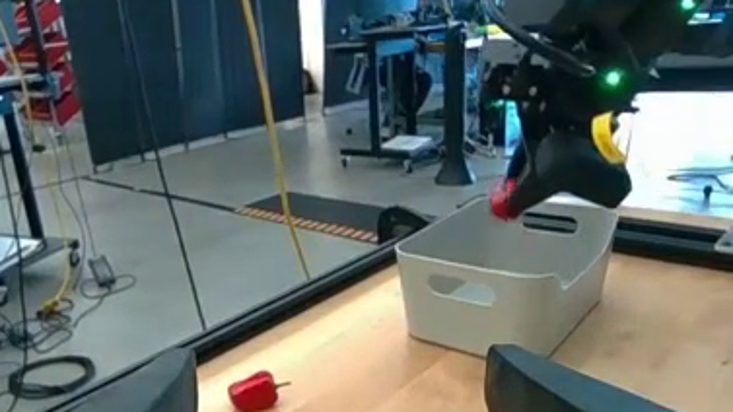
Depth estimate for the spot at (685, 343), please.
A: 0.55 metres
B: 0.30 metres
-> A
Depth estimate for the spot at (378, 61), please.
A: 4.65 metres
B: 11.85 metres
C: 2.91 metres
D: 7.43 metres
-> A
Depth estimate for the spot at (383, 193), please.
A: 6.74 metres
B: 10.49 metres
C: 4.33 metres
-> C
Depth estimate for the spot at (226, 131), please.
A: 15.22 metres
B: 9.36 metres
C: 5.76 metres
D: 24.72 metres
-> C
